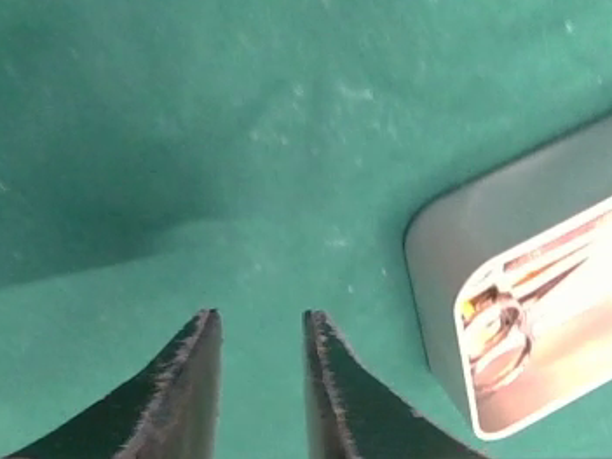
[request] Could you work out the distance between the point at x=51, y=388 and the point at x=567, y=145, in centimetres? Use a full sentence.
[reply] Measured point to point, the point at x=51, y=388 and the point at x=567, y=145 are 15.7 cm apart.
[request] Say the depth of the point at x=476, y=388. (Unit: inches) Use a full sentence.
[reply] The point at x=476, y=388 has a depth from the camera of 9.4 in.
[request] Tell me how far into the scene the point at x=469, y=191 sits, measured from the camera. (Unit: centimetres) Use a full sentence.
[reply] The camera is separated from the point at x=469, y=191 by 19.1 cm.
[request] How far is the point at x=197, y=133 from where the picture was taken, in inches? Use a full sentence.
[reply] From the viewpoint of this photo, the point at x=197, y=133 is 5.9 in away.
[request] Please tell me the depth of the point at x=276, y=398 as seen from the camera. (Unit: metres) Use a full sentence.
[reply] From the lens, the point at x=276, y=398 is about 0.217 m away.
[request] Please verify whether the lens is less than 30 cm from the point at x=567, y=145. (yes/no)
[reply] Yes
